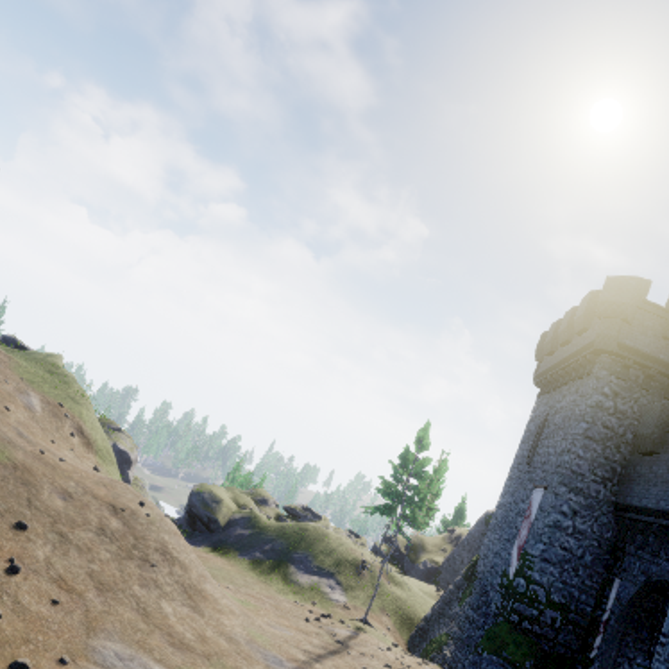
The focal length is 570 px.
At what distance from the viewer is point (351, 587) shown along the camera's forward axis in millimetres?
29790

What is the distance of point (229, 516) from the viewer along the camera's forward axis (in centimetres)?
3795

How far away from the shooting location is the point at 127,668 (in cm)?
1347

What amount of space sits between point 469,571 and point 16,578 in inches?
844

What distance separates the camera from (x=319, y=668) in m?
18.1

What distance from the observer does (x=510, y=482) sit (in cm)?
2892

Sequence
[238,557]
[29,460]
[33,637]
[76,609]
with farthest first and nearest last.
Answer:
[238,557] → [29,460] → [76,609] → [33,637]

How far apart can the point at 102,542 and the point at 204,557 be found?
14.8m

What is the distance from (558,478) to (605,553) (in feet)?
10.5

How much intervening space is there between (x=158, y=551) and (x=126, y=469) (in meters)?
36.3

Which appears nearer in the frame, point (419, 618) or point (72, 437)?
point (72, 437)

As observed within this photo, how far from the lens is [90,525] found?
18286 mm

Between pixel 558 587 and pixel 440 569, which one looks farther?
pixel 440 569

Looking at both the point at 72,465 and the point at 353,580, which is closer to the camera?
the point at 72,465

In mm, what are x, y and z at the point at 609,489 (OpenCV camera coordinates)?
(10645, 6022, 20568)

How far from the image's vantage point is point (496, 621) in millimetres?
21398

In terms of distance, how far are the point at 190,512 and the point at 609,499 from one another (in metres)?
26.3

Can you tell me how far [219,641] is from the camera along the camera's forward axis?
16.8m

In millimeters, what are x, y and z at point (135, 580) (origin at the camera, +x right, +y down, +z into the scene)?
(-5564, 7124, 17234)

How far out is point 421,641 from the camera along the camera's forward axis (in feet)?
93.7

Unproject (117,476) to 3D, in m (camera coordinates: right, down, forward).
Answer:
(-9.67, 6.62, 27.79)

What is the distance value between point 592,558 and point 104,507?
17.2 metres

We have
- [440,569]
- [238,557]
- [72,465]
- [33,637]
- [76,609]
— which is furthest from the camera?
[440,569]
